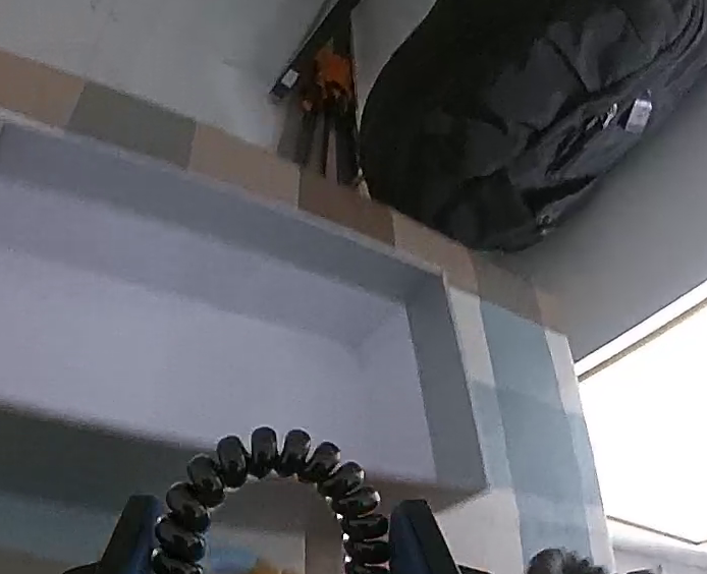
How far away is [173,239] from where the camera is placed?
0.222 metres

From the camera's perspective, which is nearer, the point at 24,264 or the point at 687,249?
the point at 24,264

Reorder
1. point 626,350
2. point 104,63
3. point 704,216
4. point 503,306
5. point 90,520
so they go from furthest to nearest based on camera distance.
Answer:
point 104,63 → point 626,350 → point 704,216 → point 503,306 → point 90,520

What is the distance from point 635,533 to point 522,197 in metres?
0.733

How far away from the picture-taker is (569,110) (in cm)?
48.6

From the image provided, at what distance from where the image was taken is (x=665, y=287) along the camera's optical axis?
47.8 centimetres

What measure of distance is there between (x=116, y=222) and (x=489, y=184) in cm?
40.3

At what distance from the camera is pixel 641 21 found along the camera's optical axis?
0.422 m

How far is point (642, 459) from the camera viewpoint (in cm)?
70.8

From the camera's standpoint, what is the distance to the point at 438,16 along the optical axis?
64.1 centimetres

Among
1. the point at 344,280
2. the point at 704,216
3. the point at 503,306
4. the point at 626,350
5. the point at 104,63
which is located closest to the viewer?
the point at 344,280

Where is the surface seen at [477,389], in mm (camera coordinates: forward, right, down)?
(332, 67, 54)

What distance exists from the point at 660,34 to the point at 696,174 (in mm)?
125

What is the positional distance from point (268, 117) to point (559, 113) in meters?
0.724

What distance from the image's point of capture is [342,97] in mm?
1156

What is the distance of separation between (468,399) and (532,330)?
19.2 cm

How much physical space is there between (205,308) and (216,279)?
0.016 m

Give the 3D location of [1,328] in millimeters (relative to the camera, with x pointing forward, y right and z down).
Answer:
(191, -120, 12)

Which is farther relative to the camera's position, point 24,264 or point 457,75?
point 457,75

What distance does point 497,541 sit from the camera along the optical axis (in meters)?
0.278

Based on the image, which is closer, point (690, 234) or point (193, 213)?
point (193, 213)

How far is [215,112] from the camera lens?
104.0 cm

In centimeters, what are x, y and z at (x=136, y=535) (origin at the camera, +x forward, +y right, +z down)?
(9.2, -3.5, 4.0)
